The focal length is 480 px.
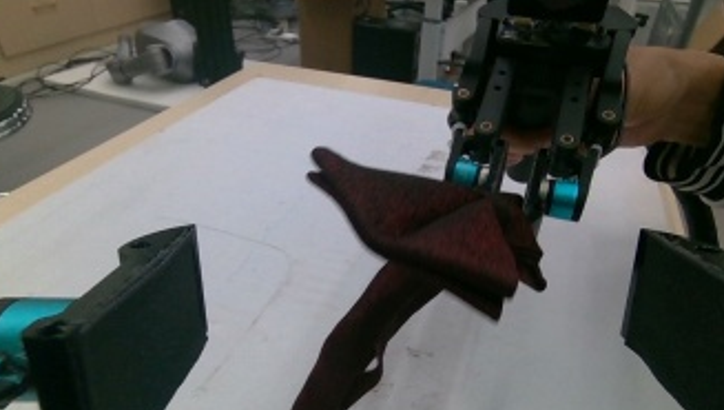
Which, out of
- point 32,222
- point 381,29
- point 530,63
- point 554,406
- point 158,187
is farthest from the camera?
point 381,29

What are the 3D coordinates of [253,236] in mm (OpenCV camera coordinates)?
(-85, 25, 378)

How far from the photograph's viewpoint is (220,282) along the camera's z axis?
33.4cm

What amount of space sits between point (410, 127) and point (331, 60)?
2.028 metres

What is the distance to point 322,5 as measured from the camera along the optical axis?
2.314 meters

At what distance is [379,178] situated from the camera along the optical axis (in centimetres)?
11.9

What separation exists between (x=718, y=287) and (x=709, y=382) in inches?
0.58

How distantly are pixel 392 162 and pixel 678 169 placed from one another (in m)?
0.252

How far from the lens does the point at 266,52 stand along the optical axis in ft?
9.821

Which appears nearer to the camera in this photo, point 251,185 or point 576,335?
point 576,335

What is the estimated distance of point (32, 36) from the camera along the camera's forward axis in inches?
98.52

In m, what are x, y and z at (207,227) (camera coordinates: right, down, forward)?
(-0.125, 0.018, 0.387)

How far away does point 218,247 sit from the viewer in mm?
366

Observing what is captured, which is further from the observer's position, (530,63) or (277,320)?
(277,320)

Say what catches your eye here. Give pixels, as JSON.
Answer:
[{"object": "tie", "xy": [417, 258]}]

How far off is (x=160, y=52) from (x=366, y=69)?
968 millimetres

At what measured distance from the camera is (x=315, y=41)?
2.442 m

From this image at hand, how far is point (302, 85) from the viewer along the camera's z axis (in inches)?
25.90
